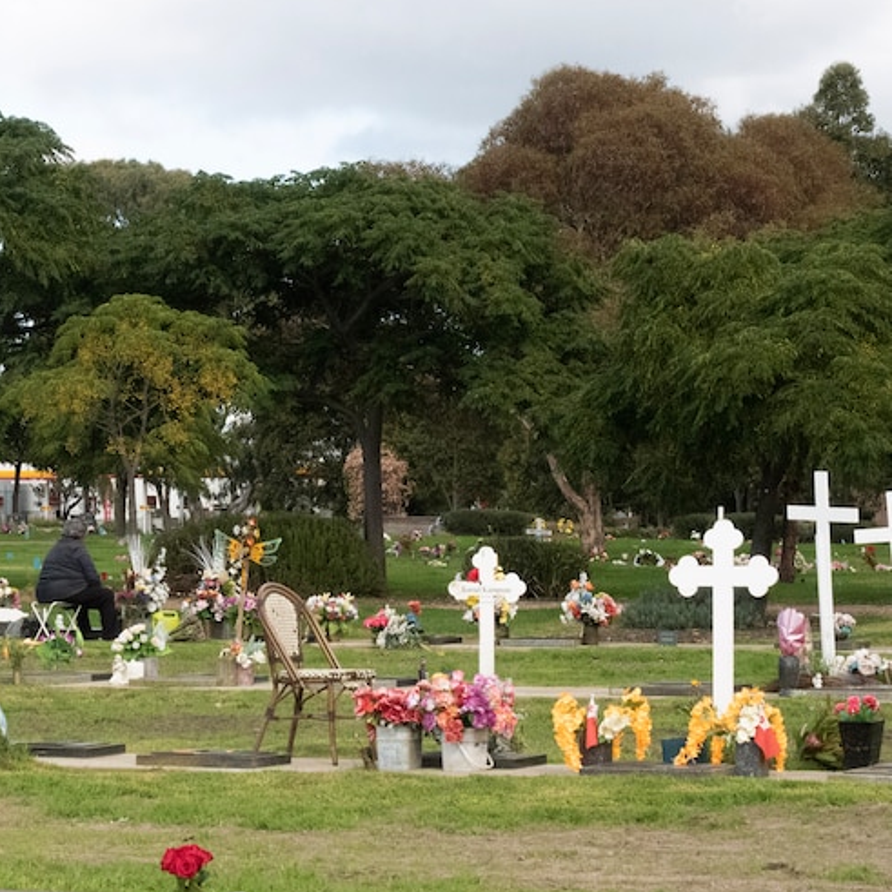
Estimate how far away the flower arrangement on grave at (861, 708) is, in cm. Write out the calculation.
Opposite edges: (833, 710), (881, 707)
Actual span ~ 33.6 cm
Span in pixels = sqrt((881 - 833)**2 + (710 - 707)**2) = 48 px
Focal length ~ 2560 px
Depth = focal length * actual span / span in pixels = 2560 * 33.6 / 48 = 1792.0 cm
